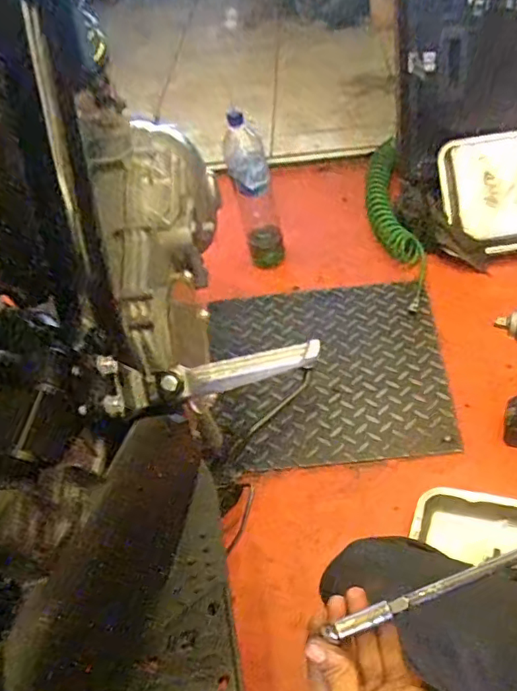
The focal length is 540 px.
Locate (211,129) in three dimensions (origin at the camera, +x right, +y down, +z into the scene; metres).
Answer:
(-0.108, -0.605, 1.909)

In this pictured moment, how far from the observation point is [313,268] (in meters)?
1.461

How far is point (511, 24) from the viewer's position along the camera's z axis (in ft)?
3.939

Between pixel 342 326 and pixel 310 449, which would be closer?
pixel 310 449

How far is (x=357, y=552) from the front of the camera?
55.4cm

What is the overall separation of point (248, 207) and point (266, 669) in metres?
1.029

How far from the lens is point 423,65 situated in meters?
1.271

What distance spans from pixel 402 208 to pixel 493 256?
0.253m

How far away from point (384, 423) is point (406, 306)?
0.325m

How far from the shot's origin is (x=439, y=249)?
124.7 centimetres

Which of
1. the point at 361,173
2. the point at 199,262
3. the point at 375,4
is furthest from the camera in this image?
the point at 375,4

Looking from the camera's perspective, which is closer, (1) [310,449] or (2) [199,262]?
(2) [199,262]

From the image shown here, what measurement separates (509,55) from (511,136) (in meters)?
0.143

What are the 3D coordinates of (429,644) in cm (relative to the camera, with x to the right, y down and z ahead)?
(15.6, 27.5, 43.6)

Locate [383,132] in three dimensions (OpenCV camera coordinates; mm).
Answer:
(393, -602, 1783)

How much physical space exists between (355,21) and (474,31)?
1.417 m

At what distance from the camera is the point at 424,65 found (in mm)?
1269

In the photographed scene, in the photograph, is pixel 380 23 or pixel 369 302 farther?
pixel 380 23

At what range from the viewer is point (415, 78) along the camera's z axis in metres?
1.299

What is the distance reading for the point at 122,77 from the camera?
203.2 cm

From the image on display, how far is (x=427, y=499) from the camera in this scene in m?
0.773

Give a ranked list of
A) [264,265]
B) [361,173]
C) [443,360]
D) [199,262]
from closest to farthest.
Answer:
1. [199,262]
2. [443,360]
3. [264,265]
4. [361,173]

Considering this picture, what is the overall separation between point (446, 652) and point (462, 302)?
2.792 feet
